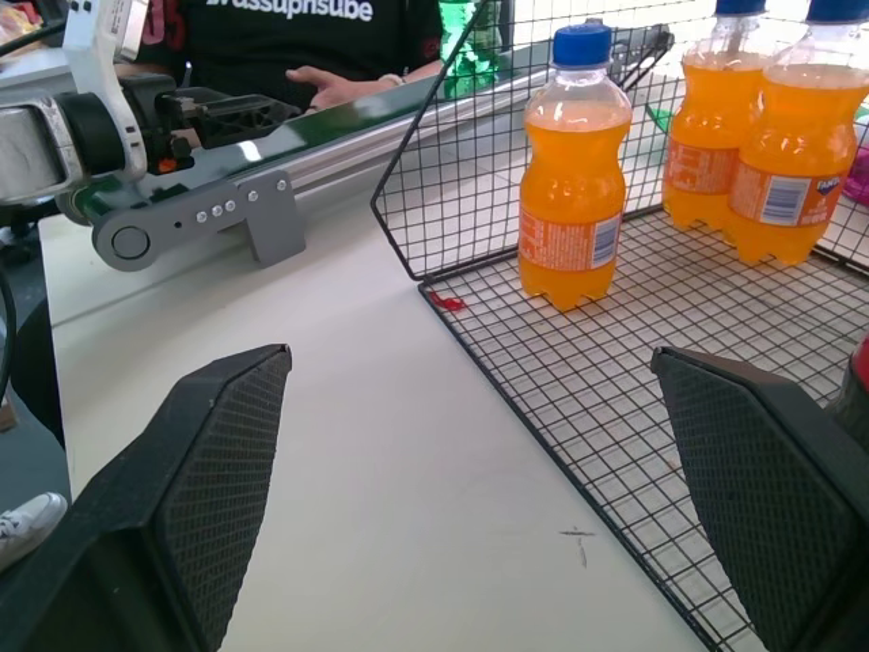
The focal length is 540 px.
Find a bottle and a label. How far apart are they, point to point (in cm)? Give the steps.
Bottle: pixel (577, 116), depth ≈ 28.1 cm
Label: pixel (562, 247), depth ≈ 31.8 cm
Difference in the image plane ≈ 6.4 cm
Depth difference = 31.8 − 28.1 = 3.7 cm
Total distance = √(difference in the image plane² + depth difference²) = √(6.4² + 3.7²) = 7.4 cm
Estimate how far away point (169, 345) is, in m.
0.358
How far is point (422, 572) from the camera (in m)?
0.221
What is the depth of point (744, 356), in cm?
30.2
